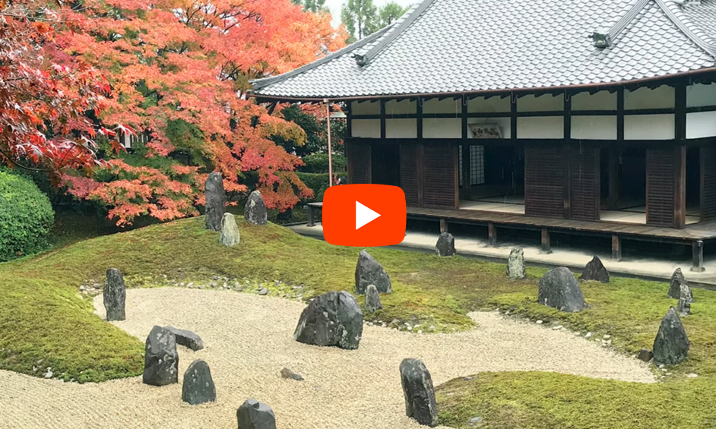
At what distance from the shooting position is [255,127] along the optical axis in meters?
25.6

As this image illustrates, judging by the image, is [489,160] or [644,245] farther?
[489,160]

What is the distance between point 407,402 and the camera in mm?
10101

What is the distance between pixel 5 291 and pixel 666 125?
1395 centimetres

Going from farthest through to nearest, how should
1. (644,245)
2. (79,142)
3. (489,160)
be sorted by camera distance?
1. (489,160)
2. (644,245)
3. (79,142)

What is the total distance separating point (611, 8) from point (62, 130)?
16.5 metres

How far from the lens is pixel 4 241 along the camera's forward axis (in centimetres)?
1987

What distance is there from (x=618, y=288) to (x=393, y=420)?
7790 mm

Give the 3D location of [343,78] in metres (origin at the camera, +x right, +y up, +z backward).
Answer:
(-0.40, 3.89, -24.39)

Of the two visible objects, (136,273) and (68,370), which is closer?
(68,370)

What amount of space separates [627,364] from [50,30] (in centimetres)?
872

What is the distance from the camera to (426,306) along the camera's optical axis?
15.3 m

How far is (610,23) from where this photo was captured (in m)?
21.0

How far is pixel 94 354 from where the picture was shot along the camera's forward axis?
40.3ft

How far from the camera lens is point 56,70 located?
942cm

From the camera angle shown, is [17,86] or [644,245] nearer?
[17,86]

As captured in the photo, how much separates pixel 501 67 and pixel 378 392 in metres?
12.3

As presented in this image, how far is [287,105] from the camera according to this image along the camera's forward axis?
93.5ft

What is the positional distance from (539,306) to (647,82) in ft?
19.8

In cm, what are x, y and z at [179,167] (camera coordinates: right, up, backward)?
(-470, 124, -2247)

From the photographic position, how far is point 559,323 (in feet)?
46.8

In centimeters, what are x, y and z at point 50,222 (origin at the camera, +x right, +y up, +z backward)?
(-788, -21, -2193)

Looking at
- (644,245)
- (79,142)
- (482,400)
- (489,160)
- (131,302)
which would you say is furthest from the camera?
(489,160)
